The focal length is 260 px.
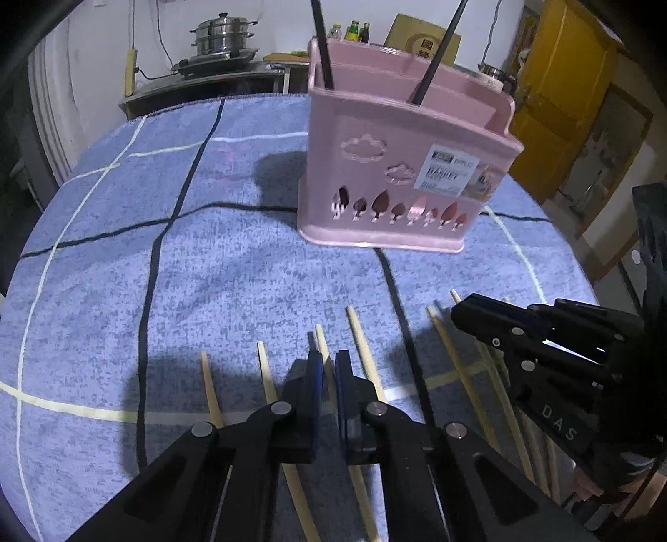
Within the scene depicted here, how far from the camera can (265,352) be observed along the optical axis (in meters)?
0.14

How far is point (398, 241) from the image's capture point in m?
0.19

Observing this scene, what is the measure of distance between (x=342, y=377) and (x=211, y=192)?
196 millimetres

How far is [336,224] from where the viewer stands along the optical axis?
177 millimetres

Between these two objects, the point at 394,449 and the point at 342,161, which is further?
the point at 342,161

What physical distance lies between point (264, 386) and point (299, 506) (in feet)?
0.22

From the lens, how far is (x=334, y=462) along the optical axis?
10.9cm

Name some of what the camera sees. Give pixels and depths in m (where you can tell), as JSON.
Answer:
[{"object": "pink chopstick basket", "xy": [399, 175], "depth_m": 0.143}, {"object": "yellow door", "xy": [559, 104]}, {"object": "steamer pot", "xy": [220, 37]}, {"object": "blue checked tablecloth", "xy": [208, 271], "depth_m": 0.156}]

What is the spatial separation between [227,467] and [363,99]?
161 millimetres

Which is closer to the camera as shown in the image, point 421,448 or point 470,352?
point 421,448

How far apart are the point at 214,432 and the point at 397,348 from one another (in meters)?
0.11

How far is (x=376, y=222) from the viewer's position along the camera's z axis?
0.18m

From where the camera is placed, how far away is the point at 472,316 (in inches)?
5.23

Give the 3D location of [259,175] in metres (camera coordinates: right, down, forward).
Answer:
(-0.069, -0.112, 0.221)

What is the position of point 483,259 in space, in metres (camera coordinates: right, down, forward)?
(0.138, -0.030, 0.202)

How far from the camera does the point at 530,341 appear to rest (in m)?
0.09

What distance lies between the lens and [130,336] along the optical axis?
0.12m

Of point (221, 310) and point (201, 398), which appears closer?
point (201, 398)
